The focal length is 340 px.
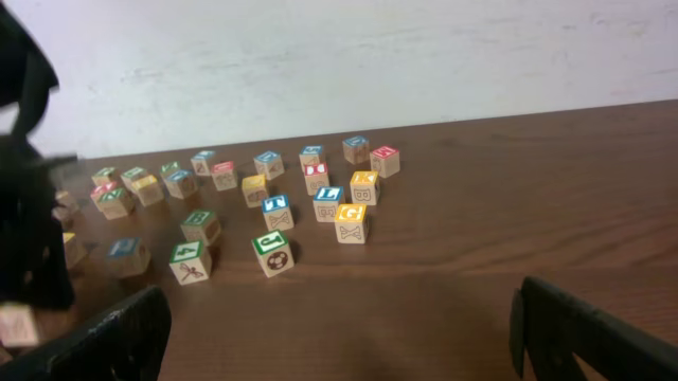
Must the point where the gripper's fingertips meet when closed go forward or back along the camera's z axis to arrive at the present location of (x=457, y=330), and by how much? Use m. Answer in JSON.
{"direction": "forward", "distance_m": 0.165}

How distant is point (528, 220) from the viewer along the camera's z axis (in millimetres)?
352

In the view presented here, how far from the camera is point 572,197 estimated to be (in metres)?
0.37

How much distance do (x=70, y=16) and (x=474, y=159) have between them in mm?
667

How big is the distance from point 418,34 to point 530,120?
226mm

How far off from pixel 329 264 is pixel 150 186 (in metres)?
0.30

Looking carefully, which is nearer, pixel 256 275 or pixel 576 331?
pixel 576 331

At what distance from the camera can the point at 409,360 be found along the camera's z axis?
9.66 inches

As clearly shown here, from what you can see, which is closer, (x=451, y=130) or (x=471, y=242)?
(x=471, y=242)

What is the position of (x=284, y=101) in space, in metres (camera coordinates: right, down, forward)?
(-0.089, -0.153, 0.598)

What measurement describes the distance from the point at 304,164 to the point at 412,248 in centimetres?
21.7

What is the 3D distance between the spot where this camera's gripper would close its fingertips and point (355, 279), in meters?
0.23

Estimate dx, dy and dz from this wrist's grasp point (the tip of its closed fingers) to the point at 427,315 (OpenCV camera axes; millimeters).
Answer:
(74, 67, 180)

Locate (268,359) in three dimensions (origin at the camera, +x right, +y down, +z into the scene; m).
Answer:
(-0.052, 0.131, 0.262)

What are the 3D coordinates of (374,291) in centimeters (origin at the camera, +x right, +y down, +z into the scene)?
(3.4, 9.1, 30.3)

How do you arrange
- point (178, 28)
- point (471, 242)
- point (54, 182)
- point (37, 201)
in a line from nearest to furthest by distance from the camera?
point (37, 201) < point (54, 182) < point (471, 242) < point (178, 28)

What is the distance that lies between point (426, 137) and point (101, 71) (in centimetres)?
57.0

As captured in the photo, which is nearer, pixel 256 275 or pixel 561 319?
pixel 561 319

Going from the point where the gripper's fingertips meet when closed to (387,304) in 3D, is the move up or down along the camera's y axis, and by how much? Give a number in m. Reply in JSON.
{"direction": "down", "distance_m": 0.063}

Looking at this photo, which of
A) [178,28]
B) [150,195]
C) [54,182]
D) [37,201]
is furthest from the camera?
[178,28]

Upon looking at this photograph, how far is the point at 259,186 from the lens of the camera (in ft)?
1.43

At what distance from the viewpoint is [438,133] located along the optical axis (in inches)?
21.87

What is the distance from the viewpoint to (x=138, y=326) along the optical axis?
7.7 centimetres

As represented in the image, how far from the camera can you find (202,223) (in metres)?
0.38

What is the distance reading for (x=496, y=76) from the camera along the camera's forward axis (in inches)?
21.63

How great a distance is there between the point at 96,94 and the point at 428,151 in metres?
0.59

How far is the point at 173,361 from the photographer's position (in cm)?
27.3
